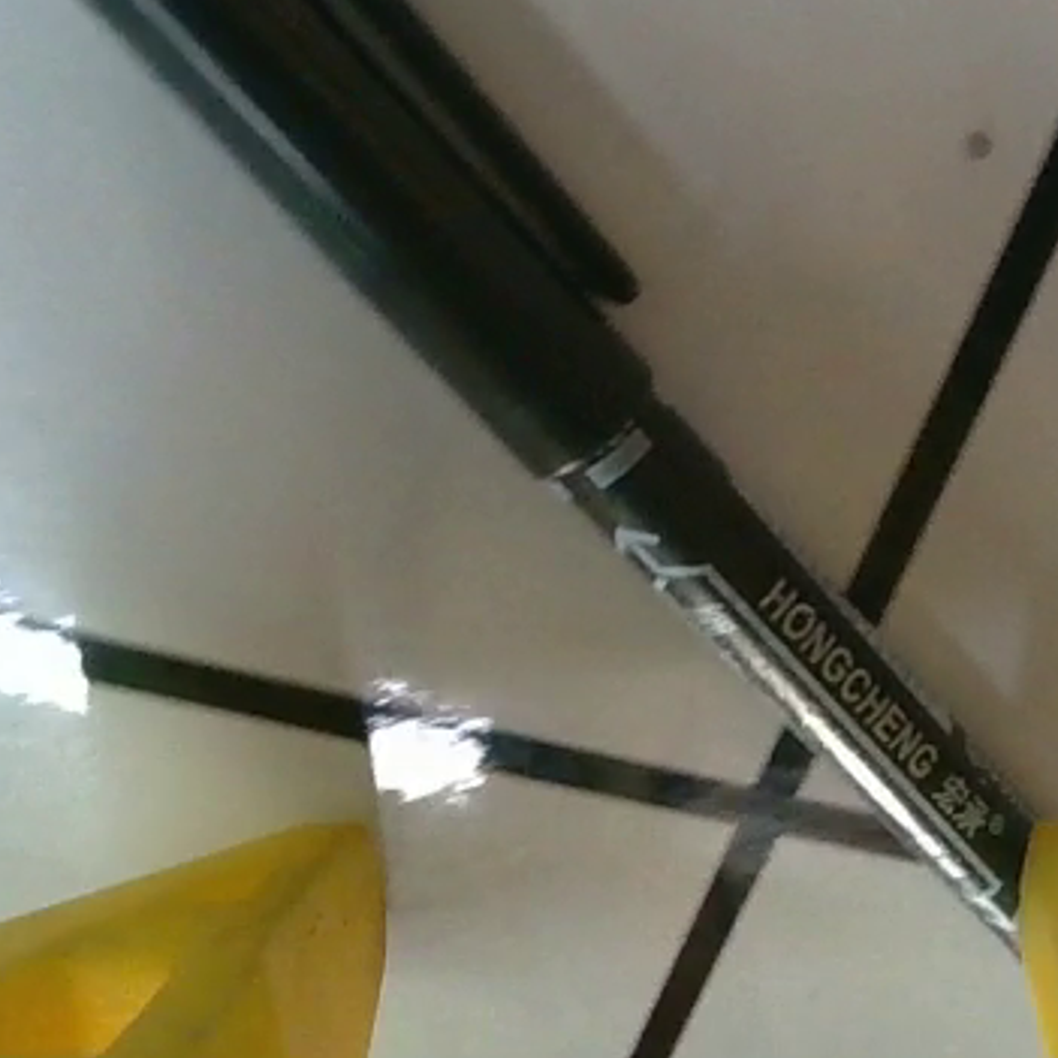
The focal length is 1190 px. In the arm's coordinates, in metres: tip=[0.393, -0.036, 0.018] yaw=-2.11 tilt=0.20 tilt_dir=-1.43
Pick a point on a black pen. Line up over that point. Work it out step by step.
Black pen: pixel (408, 248)
Spot straight below the gripper: (688, 830)
Error right in the picture ~ -0.017 m
Error up in the picture ~ 0.052 m
Picture right, in the arm's axes = (cos(yaw), sin(yaw)) = (cos(-2.11), sin(-2.11)) = (-0.513, -0.858)
Picture up, in the arm's axes = (-sin(yaw), cos(yaw)) = (0.858, -0.513)
Move = error right * picture right + error up * picture up = -0.017 * (-0.513, -0.858) + 0.052 * (0.858, -0.513) = (0.053, -0.012) m
Goal = tip + move = (0.393, -0.036) + (0.053, -0.012) = (0.446, -0.048) m
Length of the move = sqrt(0.053**2 + (-0.012)**2) = 0.054 m
Lined up before the move (within 0.02 m)? 0.054 >= 0.02, so no
